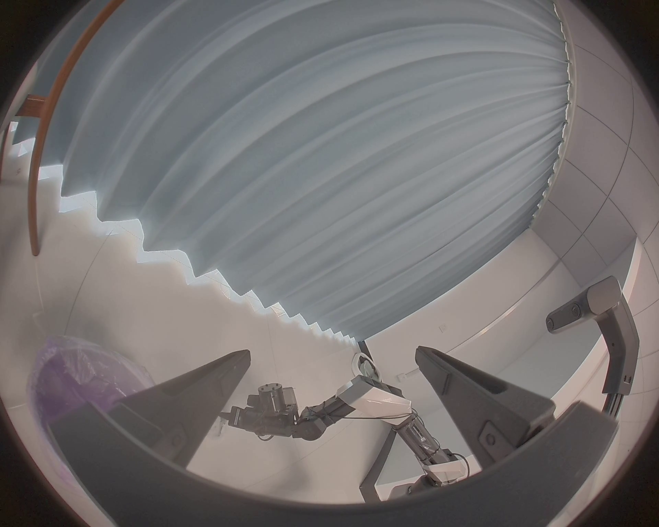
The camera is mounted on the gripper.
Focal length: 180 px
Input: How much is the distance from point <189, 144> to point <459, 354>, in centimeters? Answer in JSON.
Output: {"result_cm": 249.2}
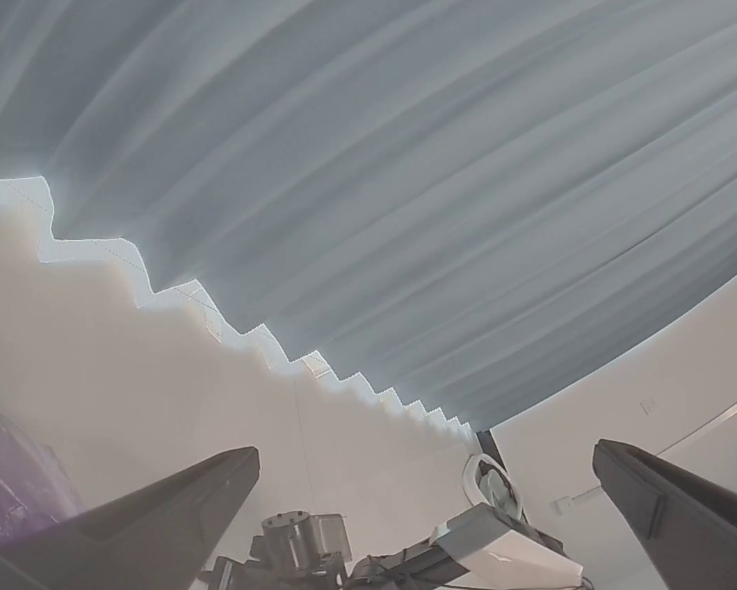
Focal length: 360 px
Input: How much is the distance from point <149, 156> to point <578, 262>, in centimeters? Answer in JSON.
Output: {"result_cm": 109.1}
